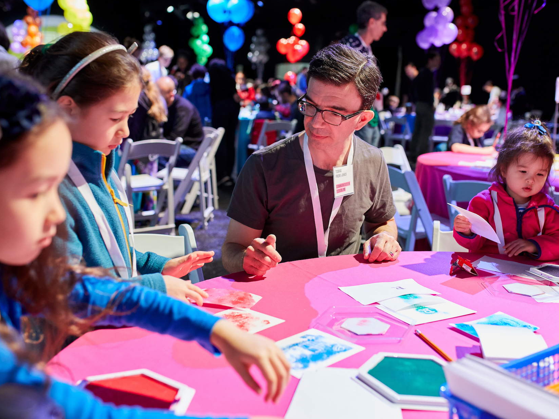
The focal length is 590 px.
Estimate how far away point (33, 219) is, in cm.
71.5
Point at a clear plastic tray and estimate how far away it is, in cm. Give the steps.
Position in the image: (360, 312)
Edges: (315, 318), (409, 331)
Size in the image = √((409 − 315)² + (331 − 318)²) = 95 px
Real size ≈ 17.8 cm
Distance from the camera = focal length × real size / size in the image = 590 × 17.8 / 95 = 110.5 cm
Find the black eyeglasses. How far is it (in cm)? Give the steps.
Position in the image: (324, 114)
Edges: (297, 105), (356, 115)
Size in the image = √((356 − 297)² + (115 − 105)²) = 60 px
Real size ≈ 15.1 cm
Distance from the camera = focal length × real size / size in the image = 590 × 15.1 / 60 = 148.5 cm
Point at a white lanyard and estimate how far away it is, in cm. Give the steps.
Position in the image: (315, 197)
Edges: (306, 133), (322, 256)
Size in the image = √((322 − 306)² + (256 − 133)²) = 124 px
Real size ≈ 32.0 cm
Distance from the camera = focal length × real size / size in the image = 590 × 32.0 / 124 = 152.3 cm
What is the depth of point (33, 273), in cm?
83.7
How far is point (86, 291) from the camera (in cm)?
90.5
